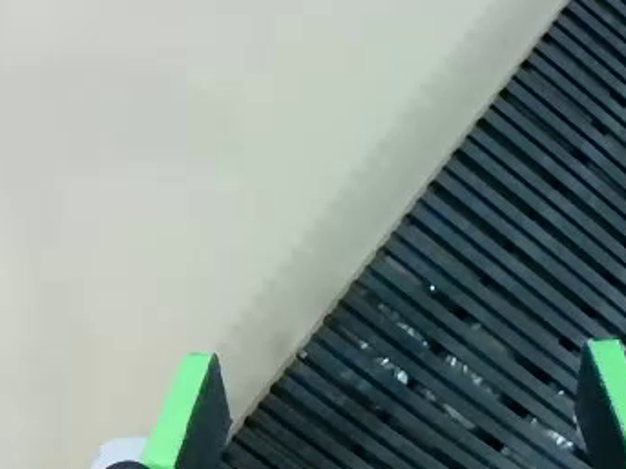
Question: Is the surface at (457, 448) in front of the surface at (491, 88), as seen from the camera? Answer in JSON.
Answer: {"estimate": true}

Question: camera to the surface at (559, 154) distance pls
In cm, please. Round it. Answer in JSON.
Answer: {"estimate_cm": 24}

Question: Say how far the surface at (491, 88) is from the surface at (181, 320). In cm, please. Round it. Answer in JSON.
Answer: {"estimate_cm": 16}

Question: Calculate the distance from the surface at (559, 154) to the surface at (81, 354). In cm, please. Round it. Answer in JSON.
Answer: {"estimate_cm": 20}

